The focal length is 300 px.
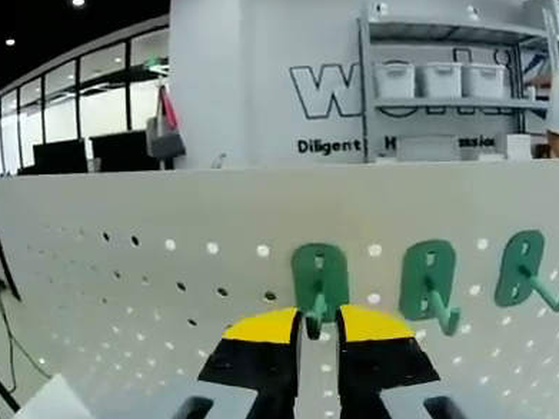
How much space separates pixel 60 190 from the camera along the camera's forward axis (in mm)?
168

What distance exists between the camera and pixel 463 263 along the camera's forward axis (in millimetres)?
120

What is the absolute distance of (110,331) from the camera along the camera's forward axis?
0.651 feet

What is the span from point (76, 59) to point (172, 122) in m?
2.683

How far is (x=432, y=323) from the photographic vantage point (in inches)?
5.25

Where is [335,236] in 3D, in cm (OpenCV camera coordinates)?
(2.4, 1.2, 13.0)

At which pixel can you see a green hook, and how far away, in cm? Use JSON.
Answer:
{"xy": [319, 292], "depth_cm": 13.8}

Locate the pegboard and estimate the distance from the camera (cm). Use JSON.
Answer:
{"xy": [113, 259], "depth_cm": 17.0}

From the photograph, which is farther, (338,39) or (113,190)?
(338,39)

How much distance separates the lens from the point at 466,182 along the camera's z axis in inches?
4.31

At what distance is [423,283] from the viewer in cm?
12.7

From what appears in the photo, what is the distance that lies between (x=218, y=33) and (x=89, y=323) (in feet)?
8.149

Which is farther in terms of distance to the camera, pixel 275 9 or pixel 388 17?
pixel 275 9

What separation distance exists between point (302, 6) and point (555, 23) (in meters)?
2.216

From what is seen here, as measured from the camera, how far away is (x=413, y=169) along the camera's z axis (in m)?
0.113

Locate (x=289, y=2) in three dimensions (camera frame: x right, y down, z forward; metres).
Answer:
(0.038, -1.803, 2.200)

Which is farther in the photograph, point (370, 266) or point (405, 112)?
point (405, 112)

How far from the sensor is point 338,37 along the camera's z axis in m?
2.202

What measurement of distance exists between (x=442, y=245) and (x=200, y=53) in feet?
8.415
